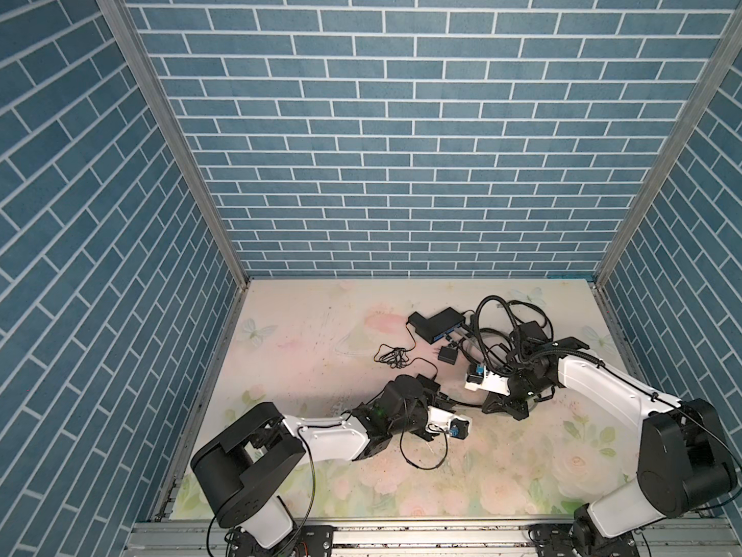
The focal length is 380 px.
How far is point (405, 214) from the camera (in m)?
1.09
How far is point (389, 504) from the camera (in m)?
0.81
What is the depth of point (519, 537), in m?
0.79
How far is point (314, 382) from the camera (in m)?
1.01
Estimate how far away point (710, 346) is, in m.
0.82
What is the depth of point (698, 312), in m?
0.86
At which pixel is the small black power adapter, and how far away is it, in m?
(447, 354), 1.037 m
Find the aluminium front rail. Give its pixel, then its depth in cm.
(446, 548), 76.5 cm
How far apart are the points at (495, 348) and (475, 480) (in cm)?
31.0
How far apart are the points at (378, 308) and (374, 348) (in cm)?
15.0
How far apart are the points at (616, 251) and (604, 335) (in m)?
0.28
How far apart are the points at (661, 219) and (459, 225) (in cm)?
53.4
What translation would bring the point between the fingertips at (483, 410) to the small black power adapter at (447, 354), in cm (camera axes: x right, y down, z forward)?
-6.1, -10.5, 18.5
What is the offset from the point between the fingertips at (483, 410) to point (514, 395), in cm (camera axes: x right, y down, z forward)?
4.5, -5.1, -8.6
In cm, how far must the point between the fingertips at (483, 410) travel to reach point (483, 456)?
11.8
